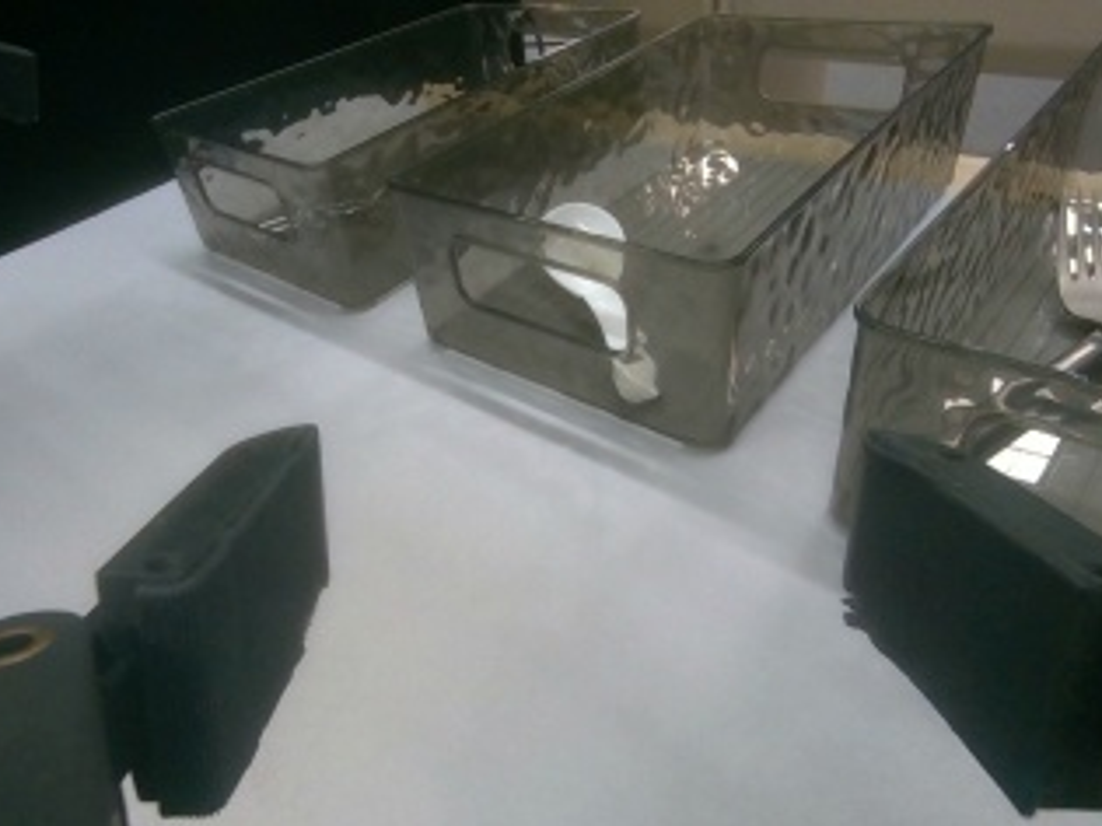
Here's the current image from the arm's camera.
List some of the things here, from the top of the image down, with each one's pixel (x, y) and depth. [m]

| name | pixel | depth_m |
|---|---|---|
| gray translucent plastic bin | [285, 176] | 0.346 |
| gray translucent plastic bin | [655, 243] | 0.388 |

